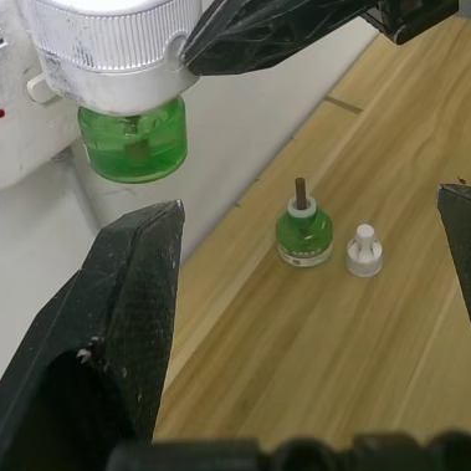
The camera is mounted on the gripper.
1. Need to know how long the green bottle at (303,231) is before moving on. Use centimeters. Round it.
I'd say 7 cm.
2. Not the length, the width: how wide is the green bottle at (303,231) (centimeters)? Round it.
The green bottle at (303,231): about 4 cm.
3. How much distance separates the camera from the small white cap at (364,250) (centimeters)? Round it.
The camera is 36 cm from the small white cap at (364,250).
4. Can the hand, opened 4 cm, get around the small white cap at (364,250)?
yes
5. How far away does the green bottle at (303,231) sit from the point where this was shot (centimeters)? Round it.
Somewhere near 38 cm.
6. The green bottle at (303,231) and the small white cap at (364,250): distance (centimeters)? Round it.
Looks like 5 cm.
